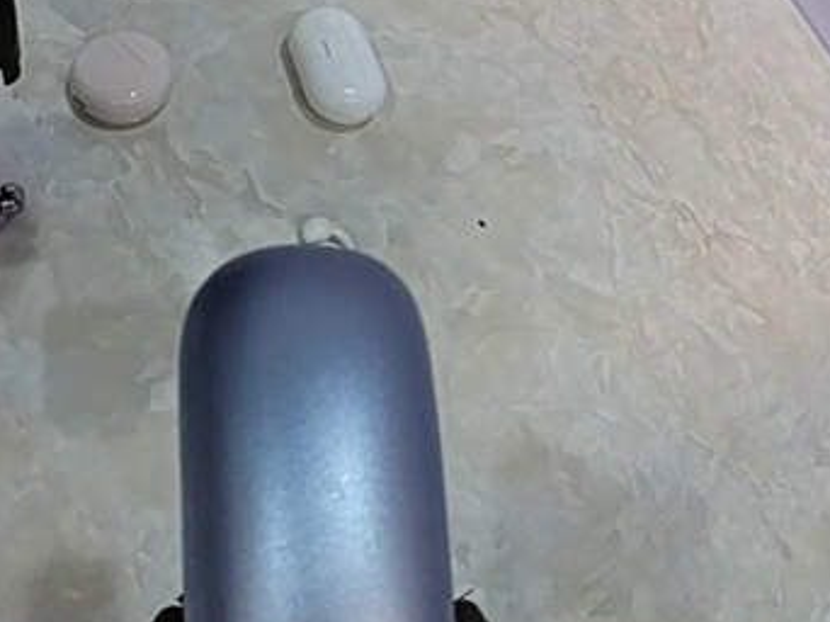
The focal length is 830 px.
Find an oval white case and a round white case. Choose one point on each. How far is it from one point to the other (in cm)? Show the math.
Oval white case: pixel (336, 64), depth: about 38.9 cm
Round white case: pixel (122, 78), depth: about 36.7 cm
Gap across the image: about 9.8 cm
Depth gap = 38.9 - 36.7 = 2.2 cm
Total distance = sqrt(gap across the image^2 + depth gap^2) = sqrt(9.8^2 + 2.2^2) = 10.0 cm
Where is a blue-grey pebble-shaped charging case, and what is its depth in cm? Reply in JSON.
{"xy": [309, 511], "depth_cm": 7.2}
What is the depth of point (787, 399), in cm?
36.4
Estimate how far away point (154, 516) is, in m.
0.293
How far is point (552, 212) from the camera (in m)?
0.394
